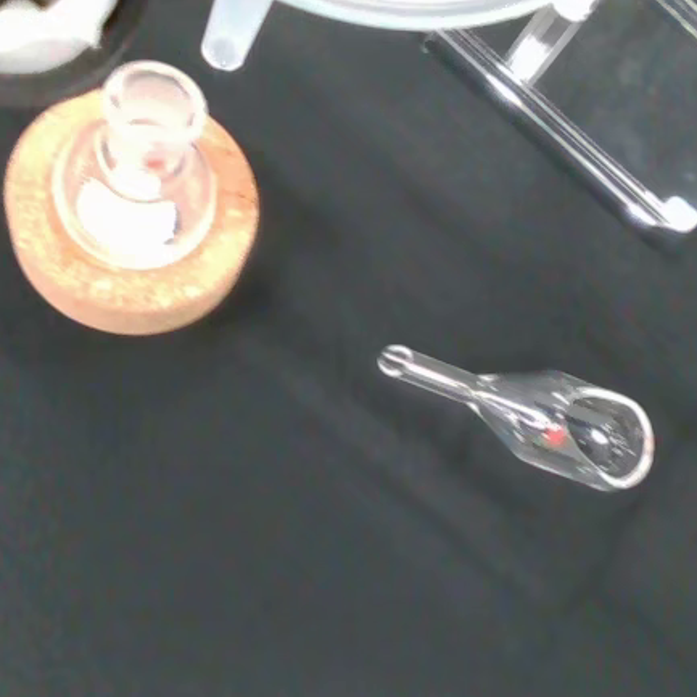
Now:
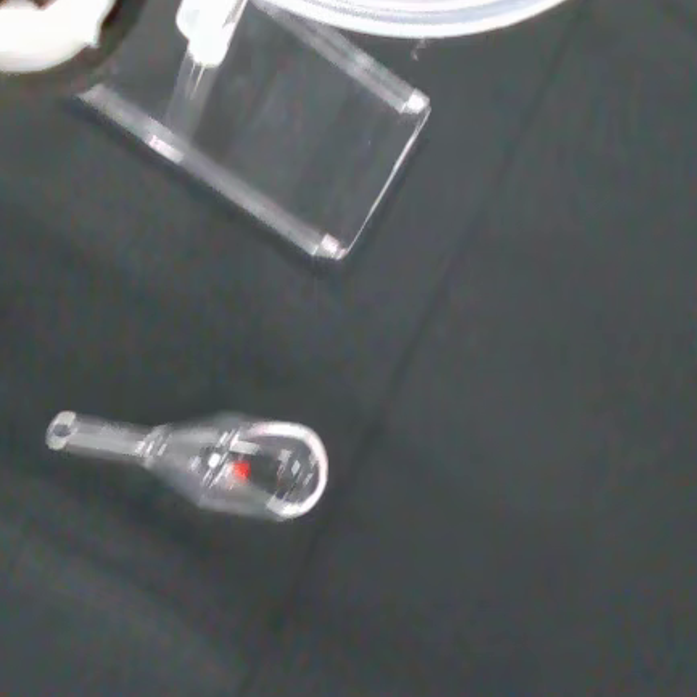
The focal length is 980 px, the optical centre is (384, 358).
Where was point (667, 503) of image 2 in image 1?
out of view
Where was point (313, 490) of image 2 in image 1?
[635, 465]
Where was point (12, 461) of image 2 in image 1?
[339, 383]
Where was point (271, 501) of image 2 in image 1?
[592, 468]
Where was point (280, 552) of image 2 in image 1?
[588, 529]
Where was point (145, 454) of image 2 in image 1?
[473, 400]
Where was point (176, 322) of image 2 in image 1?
[507, 273]
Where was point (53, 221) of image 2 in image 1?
[403, 155]
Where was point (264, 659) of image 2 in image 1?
[562, 637]
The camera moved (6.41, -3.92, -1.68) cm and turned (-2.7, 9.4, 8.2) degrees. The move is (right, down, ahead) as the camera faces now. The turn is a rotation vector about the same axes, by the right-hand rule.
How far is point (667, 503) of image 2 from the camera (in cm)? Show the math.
Same point in image 1: out of view, so can't triangulate
Estimated depth ≈ 47.8 cm
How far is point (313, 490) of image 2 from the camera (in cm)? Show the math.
Same point in image 1: (635, 465)
Lens distortion: small
Without the rotation = (635, 465) rotated by (2.7, -9.4, -8.2) degrees = (478, 392)
Disparity in x = 478 - 313 = 165 px
Pixels from centre = 478 - 384 = 94 px
Depth = (focal length · move right - pixels from centre · move ahead) / disparity = (980 · 6.41 - 94 · (-1.68)) / 165 = (6281.8 - (-157.92)) / 165 = 6439.72 / 165 = 39.0 cm
